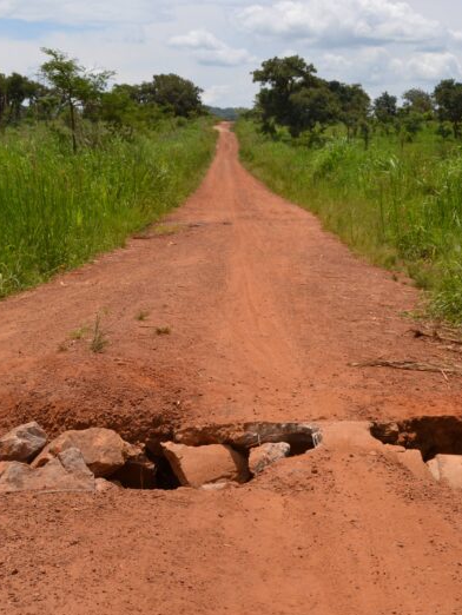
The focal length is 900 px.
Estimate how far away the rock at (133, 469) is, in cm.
431.2
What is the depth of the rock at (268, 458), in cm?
396.1
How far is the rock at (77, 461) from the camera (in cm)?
391.1
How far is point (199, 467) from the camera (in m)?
4.066
